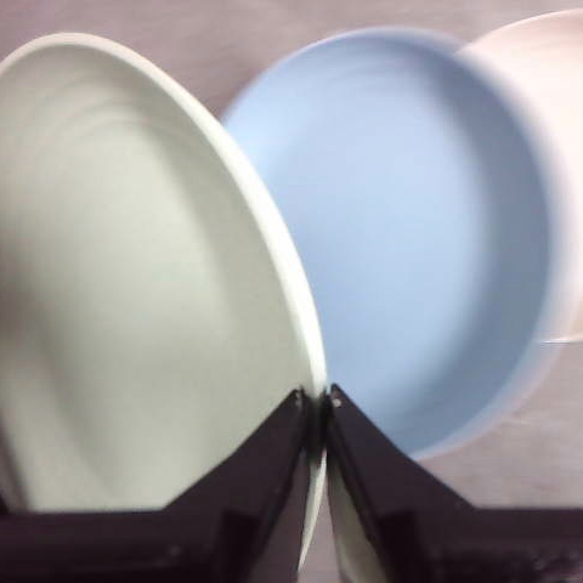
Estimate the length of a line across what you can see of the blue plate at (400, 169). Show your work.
Physical size ≈ 18.1 cm
Edges: (339, 37), (496, 418)
Size in the image = √((496 − 339)² + (418 − 37)²) = 412 px
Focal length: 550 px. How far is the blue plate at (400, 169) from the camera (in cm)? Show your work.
Depth = focal length × physical size / size in the image = 550 × 18.1 / 412 = 24.2 cm
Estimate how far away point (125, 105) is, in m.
0.146
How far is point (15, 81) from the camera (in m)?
0.156
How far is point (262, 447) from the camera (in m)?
0.098
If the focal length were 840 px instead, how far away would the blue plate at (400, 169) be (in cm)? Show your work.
Depth = focal length × physical size / size in the image = 840 × 18.1 / 412 = 36.9 cm
